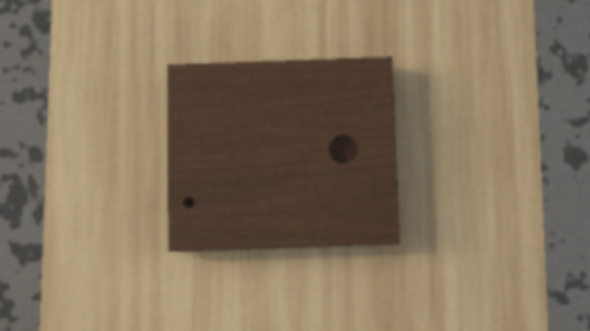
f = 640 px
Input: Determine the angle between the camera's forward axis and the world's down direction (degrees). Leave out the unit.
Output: 10
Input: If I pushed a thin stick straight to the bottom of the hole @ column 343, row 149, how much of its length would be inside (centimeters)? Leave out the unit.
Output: 0.5
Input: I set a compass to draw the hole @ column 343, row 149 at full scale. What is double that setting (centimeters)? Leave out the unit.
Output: 1.1
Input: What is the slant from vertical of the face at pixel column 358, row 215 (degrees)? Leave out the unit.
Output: 90
